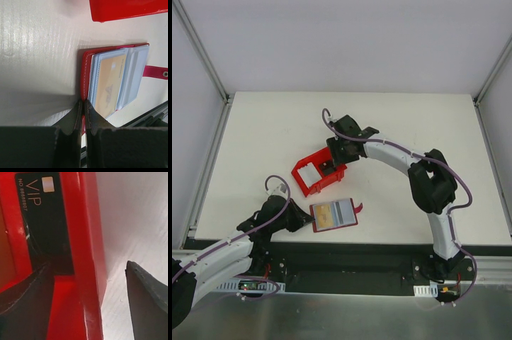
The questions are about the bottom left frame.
Relative to the red bin near [91, 241], how far back does the black piece marked VIP near [42, 211] sit? A rough figure will do.
The camera's distance to the black piece marked VIP near [42, 211] is greater than its distance to the red bin near [91, 241] by 0.07 metres.

Relative to the spot at pixel [122, 250], how far back does the spot at pixel [117, 321] sit? A rough figure will do.
The camera's distance to the spot at pixel [117, 321] is greater than its distance to the spot at pixel [122, 250] by 0.03 metres.

Relative to the spot at pixel [88, 214], how far back does the spot at pixel [126, 240] sit? A rough figure will do.
The camera's distance to the spot at pixel [126, 240] is greater than its distance to the spot at pixel [88, 214] by 0.08 metres.

